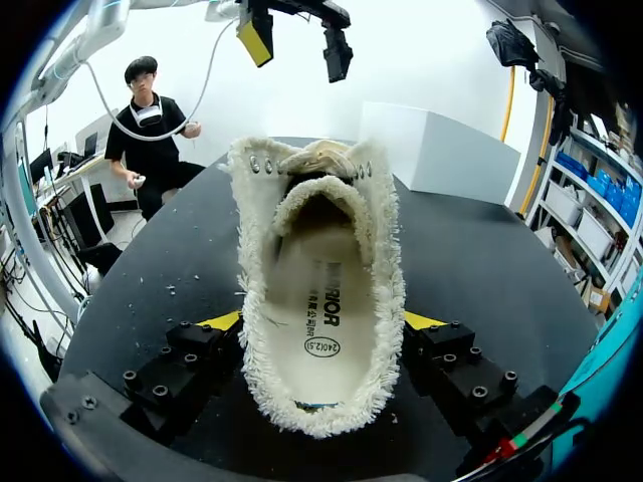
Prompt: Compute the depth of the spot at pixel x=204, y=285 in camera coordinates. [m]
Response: 0.143 meters

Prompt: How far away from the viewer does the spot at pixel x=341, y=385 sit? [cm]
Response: 7.5 centimeters

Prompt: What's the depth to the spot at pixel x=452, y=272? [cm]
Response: 17.7 centimeters

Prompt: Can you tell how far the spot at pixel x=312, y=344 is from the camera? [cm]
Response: 9.3 centimeters

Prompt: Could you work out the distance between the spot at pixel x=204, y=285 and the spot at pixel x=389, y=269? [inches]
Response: 5.2 inches

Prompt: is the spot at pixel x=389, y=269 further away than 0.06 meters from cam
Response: yes

